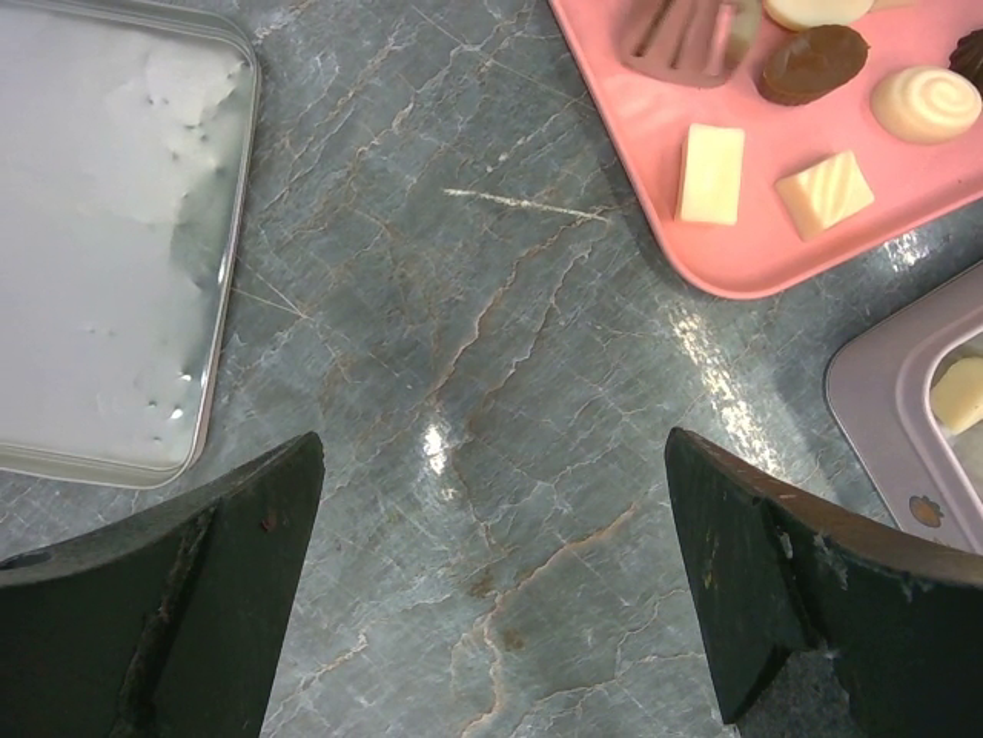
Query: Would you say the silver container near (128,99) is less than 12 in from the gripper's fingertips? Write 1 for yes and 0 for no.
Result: 1
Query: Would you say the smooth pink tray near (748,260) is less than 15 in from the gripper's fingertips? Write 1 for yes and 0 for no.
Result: 1
